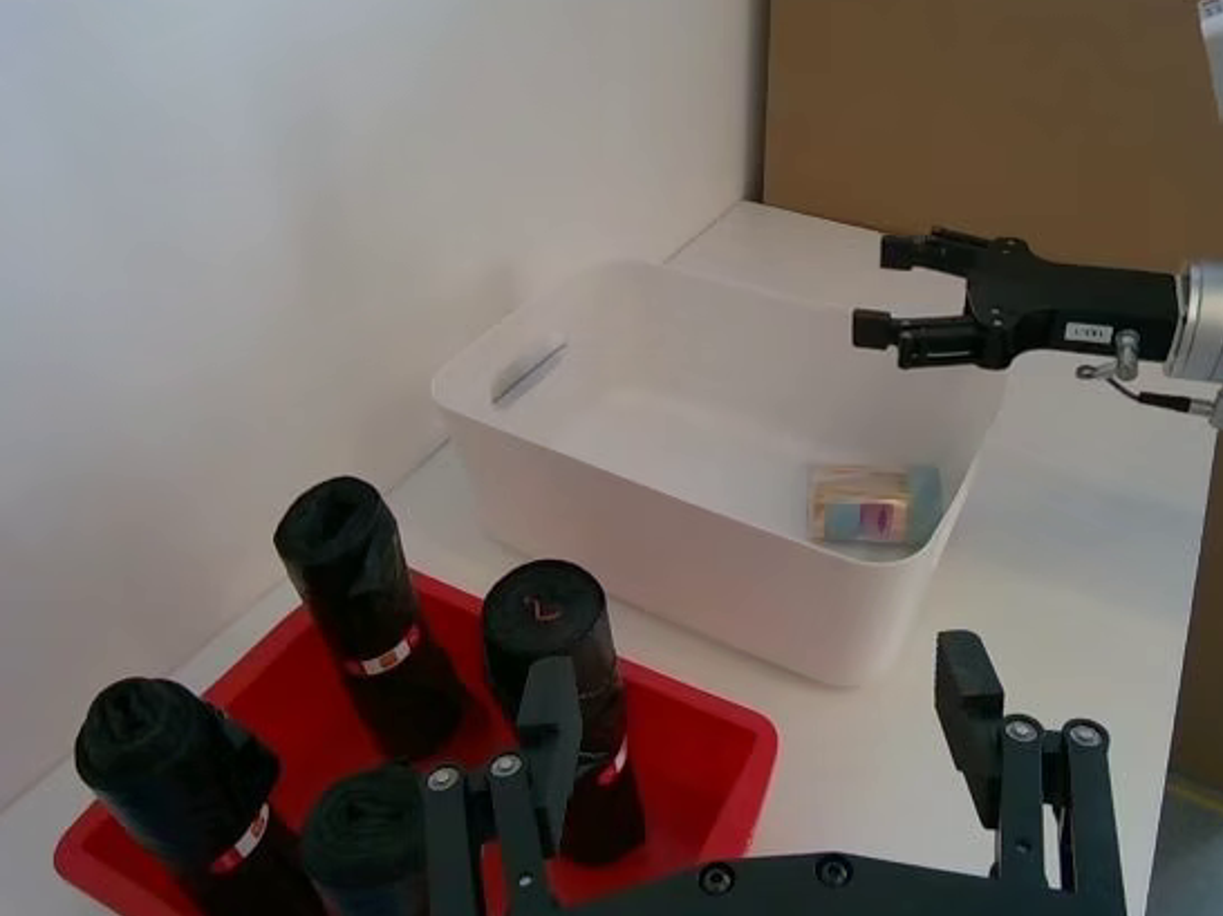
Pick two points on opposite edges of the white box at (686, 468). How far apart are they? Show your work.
Physical span: about 21.8 cm
Edges: (633, 602), (759, 291)
Span in pixels = sqrt((759 - 633)^2 + (602 - 291)^2) = 336 px
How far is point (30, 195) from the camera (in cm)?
36.2
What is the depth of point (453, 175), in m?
0.577
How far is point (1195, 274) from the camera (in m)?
0.407
